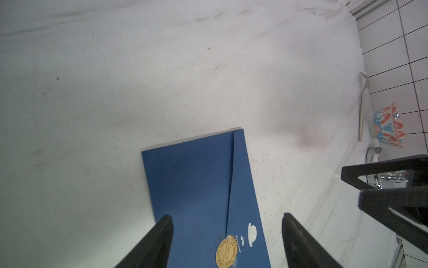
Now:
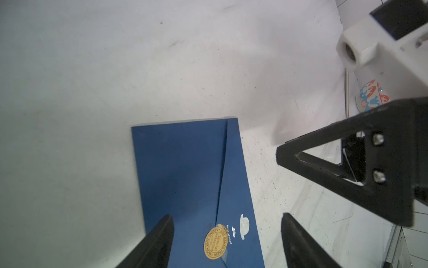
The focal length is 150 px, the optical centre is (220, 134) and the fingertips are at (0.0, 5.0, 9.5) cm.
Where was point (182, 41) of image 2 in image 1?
[224, 64]
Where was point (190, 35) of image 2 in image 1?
[231, 59]
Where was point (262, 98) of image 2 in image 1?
[286, 118]
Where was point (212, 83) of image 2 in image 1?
[246, 103]
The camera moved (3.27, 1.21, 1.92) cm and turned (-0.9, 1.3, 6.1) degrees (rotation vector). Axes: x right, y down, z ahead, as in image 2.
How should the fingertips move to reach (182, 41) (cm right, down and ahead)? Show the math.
Same point in image 1: (224, 64)
Lens distortion: small
With the camera's turn undone = (224, 64) rotated by (0.9, -1.3, -6.1) degrees = (213, 61)
Parallax in x = 213 − 182 = 31 px
Pixels from centre = 213 − 220 = -7 px
Depth = (focal length × move right − pixels from centre × move ahead) / parallax = (150 × 3.27 − (-7) × 1.92) / 31 = (490.5 − (-13.44)) / 31 = 503.94 / 31 = 16.3 cm
Right of the camera ≈ -4.2 cm
Down from the camera ≈ -9.6 cm
Offset = (right, down, depth) − fingertips = (-4.2, -9.6, 16.3) − (0.0, 5.0, 9.5) = (-4.2, -14.6, 6.8) cm
Would closing now pinch that exact spot? no
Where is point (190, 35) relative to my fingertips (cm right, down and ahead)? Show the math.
Same point in image 1: (231, 59)
Lens distortion: small
With the camera's turn undone = (231, 59) rotated by (0.9, -1.3, -6.1) degrees = (219, 56)
Parallax in x = 219 − 190 = 29 px
Pixels from centre = 219 − 220 = -1 px
Depth = (focal length × move right − pixels from centre × move ahead) / parallax = (150 × 3.27 − (-1) × 1.92) / 29 = (490.5 − (-1.92)) / 29 = 492.42 / 29 = 17.0 cm
Right of the camera ≈ -3.4 cm
Down from the camera ≈ -10.5 cm
Offset = (right, down, depth) − fingertips = (-3.4, -10.5, 17.0) − (0.0, 5.0, 9.5) = (-3.4, -15.5, 7.5) cm
Would closing now pinch that exact spot? no
